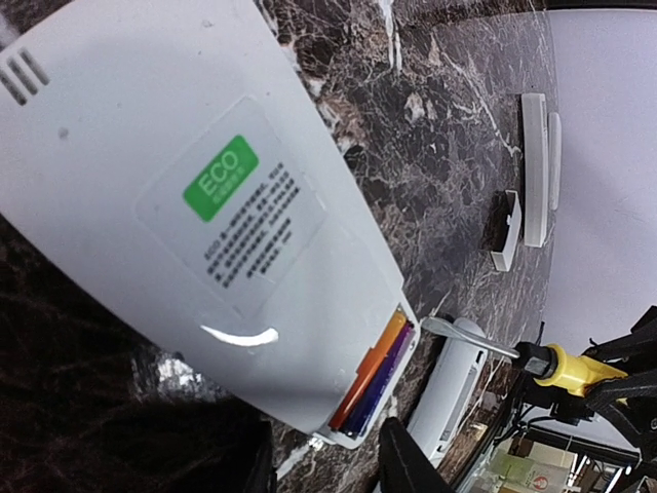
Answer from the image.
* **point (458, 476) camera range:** 32.4 centimeters
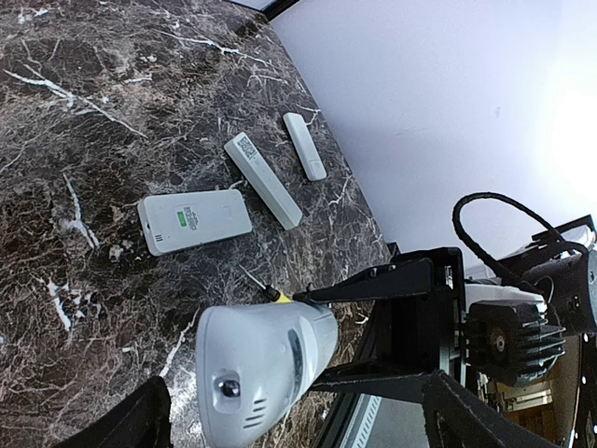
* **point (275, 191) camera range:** 43.1 centimeters
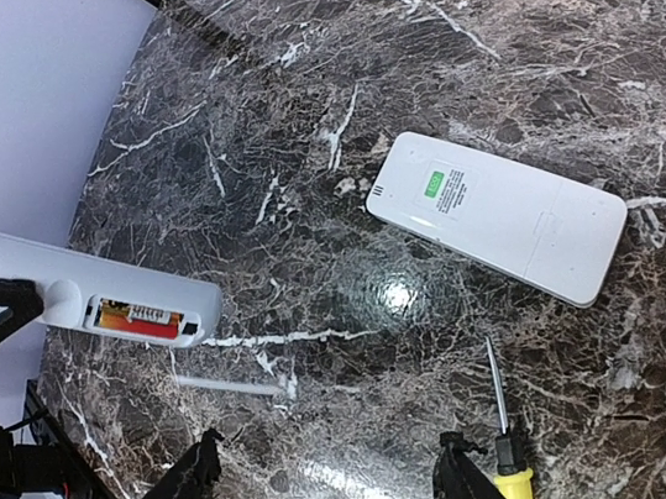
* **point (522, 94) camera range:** 22.2 centimeters
